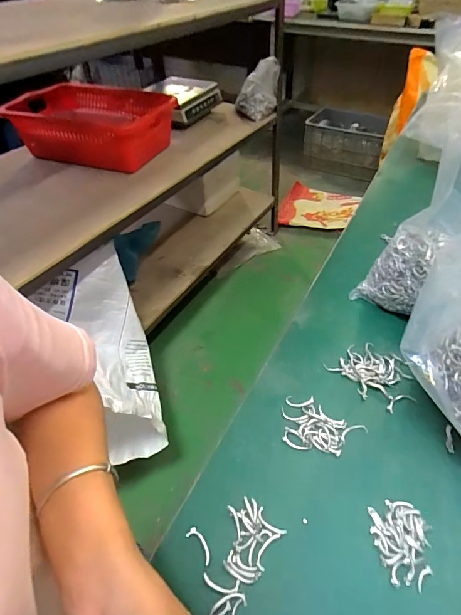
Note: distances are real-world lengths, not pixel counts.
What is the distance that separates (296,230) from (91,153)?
1039 mm

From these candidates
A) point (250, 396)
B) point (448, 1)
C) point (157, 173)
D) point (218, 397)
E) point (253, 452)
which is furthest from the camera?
point (448, 1)

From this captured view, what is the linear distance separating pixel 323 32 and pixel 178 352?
199.0 cm

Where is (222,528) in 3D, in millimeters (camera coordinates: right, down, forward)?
(-5, 191, 335)

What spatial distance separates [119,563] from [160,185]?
1.014 meters

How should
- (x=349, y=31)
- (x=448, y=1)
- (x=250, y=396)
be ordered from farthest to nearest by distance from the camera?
1. (x=349, y=31)
2. (x=448, y=1)
3. (x=250, y=396)

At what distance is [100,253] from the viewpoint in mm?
1047

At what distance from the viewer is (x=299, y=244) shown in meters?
1.780

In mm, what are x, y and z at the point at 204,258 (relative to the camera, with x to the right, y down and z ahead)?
(-101, -197, 1460)

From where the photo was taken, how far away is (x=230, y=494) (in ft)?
1.155

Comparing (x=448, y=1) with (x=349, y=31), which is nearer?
(x=448, y=1)

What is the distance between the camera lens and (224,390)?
129.4 cm

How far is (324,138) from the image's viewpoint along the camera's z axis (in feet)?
6.872

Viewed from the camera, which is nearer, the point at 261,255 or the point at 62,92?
the point at 62,92

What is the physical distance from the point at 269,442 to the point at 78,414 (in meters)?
0.186

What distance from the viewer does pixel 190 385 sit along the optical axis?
50.84 inches

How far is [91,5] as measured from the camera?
3.925 ft

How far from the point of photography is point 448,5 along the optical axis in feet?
5.442

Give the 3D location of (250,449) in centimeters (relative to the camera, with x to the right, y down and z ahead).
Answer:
(2.1, 14.1, 37.9)

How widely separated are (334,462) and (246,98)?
4.515 feet

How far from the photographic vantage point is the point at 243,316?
1588 millimetres

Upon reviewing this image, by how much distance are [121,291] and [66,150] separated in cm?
48.7

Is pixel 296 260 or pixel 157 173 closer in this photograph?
pixel 157 173
